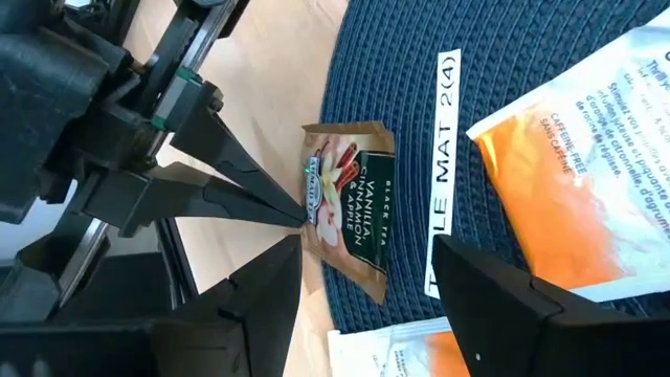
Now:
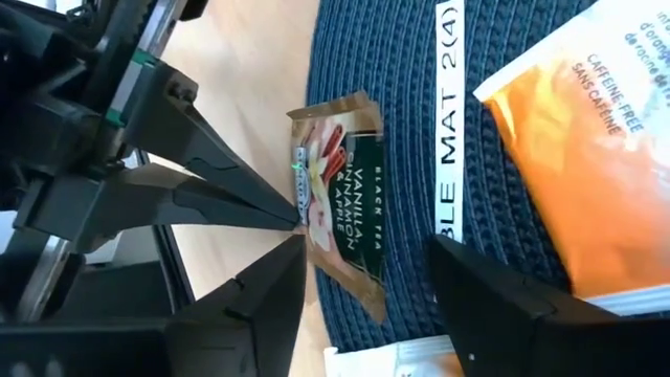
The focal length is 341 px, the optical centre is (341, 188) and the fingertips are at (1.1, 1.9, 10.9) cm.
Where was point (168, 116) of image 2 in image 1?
[208, 126]
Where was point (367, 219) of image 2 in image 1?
[376, 221]
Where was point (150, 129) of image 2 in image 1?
[192, 135]
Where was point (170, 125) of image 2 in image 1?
[208, 133]
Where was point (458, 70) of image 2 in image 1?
[453, 108]
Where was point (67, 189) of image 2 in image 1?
[115, 181]
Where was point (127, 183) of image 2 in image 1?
[163, 179]
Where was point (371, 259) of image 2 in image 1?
[376, 253]
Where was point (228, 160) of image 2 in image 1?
[250, 164]
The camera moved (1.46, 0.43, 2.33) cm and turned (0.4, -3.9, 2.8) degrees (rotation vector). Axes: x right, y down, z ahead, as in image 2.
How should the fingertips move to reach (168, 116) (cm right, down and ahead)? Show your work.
Match in image 1: (208, 126)
Lens distortion: small
With the camera's turn undone = (208, 126) rotated by (-0.4, 3.9, -2.8) degrees = (232, 136)
Disparity in x = 232 - 168 = 64 px
Pixels from centre = 232 - 341 = -109 px
Depth = (focal length * move right - pixels from centre * move ahead) / disparity = (341 * 1.46 - (-109) * 2.33) / 64 = (497.86 - (-253.97)) / 64 = 751.83 / 64 = 11.7 cm
Right of the camera = (x - centre x) * depth / focal length = (168 - 341) * 11.7 / 341 = -5.9 cm
Down from the camera = (y - centre y) * depth / focal length = (116 - 188) * 11.7 / 341 = -2.5 cm
Offset = (right, down, depth) - fingertips = (-5.9, -2.5, 11.7) - (1.1, 1.9, 10.9) = (-7.0, -4.4, 0.8) cm
Between the fingers? no
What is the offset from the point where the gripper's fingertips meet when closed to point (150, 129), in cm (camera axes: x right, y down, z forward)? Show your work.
Match in image 1: (192, 135)
Lens distortion: small
With the camera's turn undone = (192, 135) rotated by (-0.4, 3.9, -2.8) degrees = (217, 145)
Disparity in x = 217 - 150 = 67 px
Pixels from centre = 217 - 341 = -124 px
Depth = (focal length * move right - pixels from centre * move ahead) / disparity = (341 * 1.46 - (-124) * 2.33) / 67 = (497.86 - (-288.92)) / 67 = 786.78 / 67 = 11.7 cm
Right of the camera = (x - centre x) * depth / focal length = (150 - 341) * 11.7 / 341 = -6.6 cm
Down from the camera = (y - centre y) * depth / focal length = (129 - 188) * 11.7 / 341 = -2.0 cm
Offset = (right, down, depth) - fingertips = (-6.6, -2.0, 11.7) - (1.1, 1.9, 10.9) = (-7.7, -3.9, 0.8) cm
Between the fingers? no
